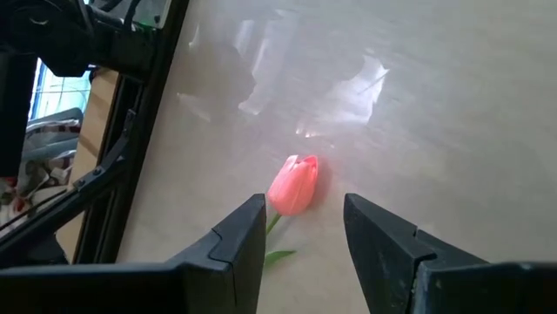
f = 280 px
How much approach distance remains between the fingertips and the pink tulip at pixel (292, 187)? About 9.0 cm along the axis.
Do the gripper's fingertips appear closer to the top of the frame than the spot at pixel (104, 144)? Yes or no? No.
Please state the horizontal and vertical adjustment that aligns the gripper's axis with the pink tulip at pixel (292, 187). The in-plane displacement from the gripper axis to the pink tulip at pixel (292, 187) amounts to 0.4 cm left and 3.7 cm down.
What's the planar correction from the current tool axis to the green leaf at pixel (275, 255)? It's 1.8 cm left and 10.6 cm down in the gripper's frame.
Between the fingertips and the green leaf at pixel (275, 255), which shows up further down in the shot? In the shot, the green leaf at pixel (275, 255) appears further down.
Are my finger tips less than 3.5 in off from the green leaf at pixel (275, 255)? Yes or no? no
